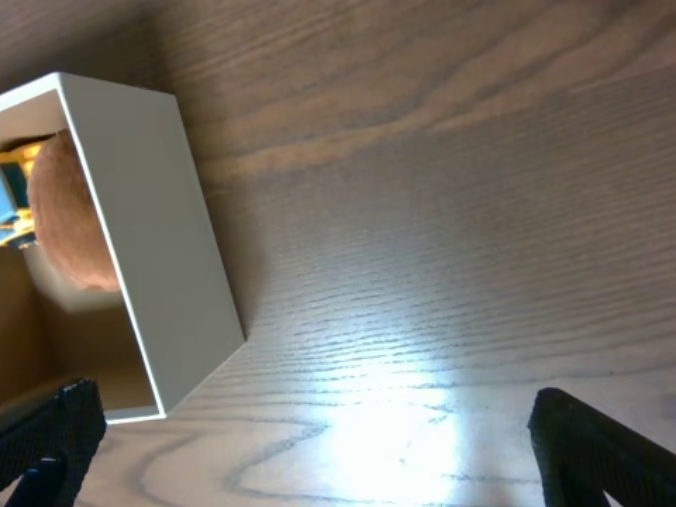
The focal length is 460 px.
Operator: How far back from the lens is point 480,418? Reply in plain English.
Robot: About 307mm from the camera.
Operator: For this image, is point 79,69 less than 200mm away from the camera?
Robot: no
Operator: How far off is point 224,376 from whoever took this picture? Reply in plain English.
Robot: 348mm or so.
Operator: Taking depth into account, what's the distance between point 224,376 and point 480,418? Reply in plain English.
Robot: Estimated: 187mm.
Operator: the depth at point 404,86? Reply in plain English.
Robot: That's 277mm.
